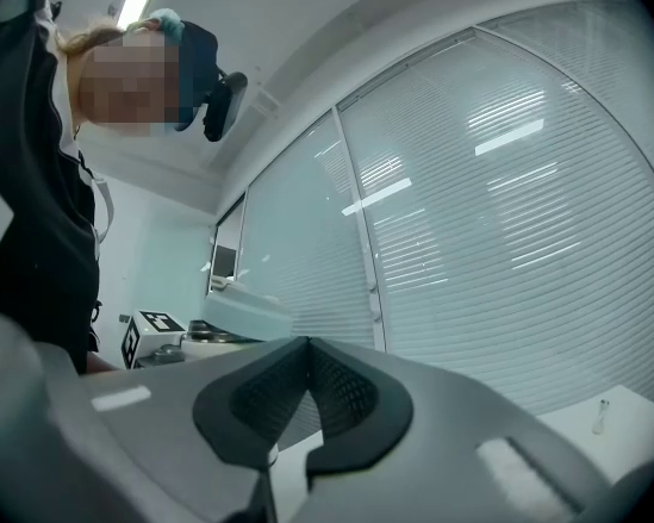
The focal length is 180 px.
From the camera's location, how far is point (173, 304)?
1.521 m

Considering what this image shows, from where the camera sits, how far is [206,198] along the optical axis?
2.140 metres

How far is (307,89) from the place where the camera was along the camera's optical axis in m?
1.335

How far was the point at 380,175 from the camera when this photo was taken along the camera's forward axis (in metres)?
0.691

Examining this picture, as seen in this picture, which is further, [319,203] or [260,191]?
[260,191]

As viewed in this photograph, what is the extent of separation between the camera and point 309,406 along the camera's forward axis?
615 mm

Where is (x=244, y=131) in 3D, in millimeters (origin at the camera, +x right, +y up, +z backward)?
(-1089, 1767, -1972)

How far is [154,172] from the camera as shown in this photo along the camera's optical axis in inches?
62.18

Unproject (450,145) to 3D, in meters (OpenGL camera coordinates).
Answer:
(0.453, 0.408, -0.518)

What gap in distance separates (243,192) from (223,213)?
52.1 centimetres

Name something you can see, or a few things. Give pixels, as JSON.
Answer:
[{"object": "lid", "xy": [248, 313]}]

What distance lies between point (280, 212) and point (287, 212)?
0.082m

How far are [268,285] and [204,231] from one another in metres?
1.628

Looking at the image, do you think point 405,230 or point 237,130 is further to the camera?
point 237,130

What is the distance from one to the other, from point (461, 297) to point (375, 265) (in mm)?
286

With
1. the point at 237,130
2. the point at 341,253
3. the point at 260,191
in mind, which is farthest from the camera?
the point at 237,130

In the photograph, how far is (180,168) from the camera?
74.03 inches

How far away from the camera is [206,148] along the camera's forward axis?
196.9cm
